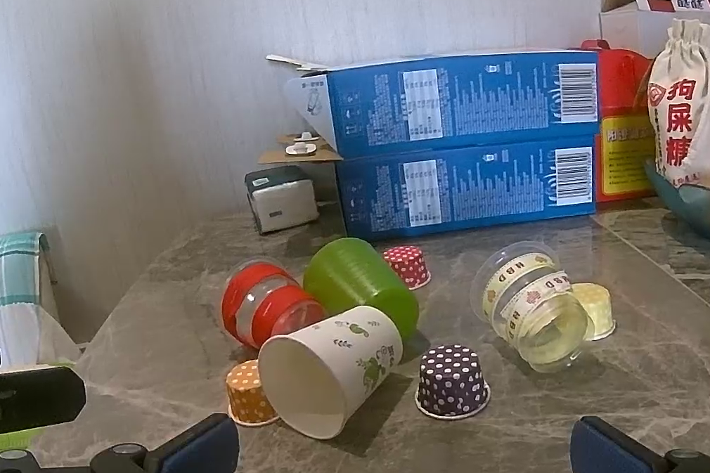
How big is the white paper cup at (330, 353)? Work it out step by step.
Actual span ≈ 9.4 cm
Edges: (279, 415), (370, 307)
Span in the image = √((370 - 279)² + (415 - 307)²) = 141 px
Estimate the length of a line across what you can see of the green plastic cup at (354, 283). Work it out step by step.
Actual span ≈ 9.9 cm
Edges: (320, 249), (408, 337)
Span in the image = √((408 - 320)² + (337 - 249)²) = 124 px
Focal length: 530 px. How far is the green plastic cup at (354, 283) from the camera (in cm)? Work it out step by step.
Depth = focal length · actual span / span in the image = 530 · 9.9 / 124 = 42.3 cm
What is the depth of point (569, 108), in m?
0.56
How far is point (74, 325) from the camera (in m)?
0.87
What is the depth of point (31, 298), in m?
0.72
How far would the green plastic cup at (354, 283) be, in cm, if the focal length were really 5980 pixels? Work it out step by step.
Depth = focal length · actual span / span in the image = 5980 · 9.9 / 124 = 477.4 cm
